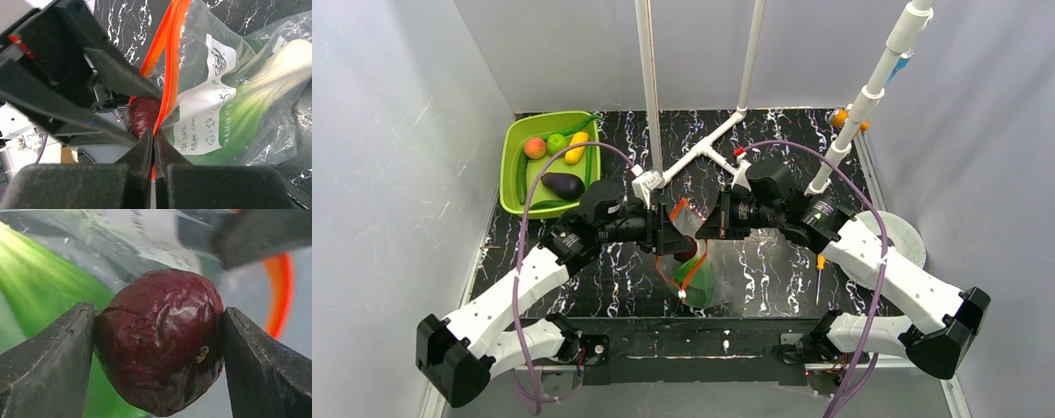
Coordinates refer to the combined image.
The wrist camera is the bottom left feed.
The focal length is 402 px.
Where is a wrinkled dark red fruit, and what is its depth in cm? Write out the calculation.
Location: (159, 341)
Edges: (109, 382), (220, 298)
Size in pixels = sqrt((220 - 109)^2 + (382 - 298)^2) = 139 px
Actual size ≈ 4.8 cm
Distance from the camera = focal length * actual size / size in pixels = 402 * 4.8 / 139 = 13.9 cm
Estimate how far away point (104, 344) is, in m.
0.136
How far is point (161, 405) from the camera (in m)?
0.134
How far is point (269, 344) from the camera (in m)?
0.102
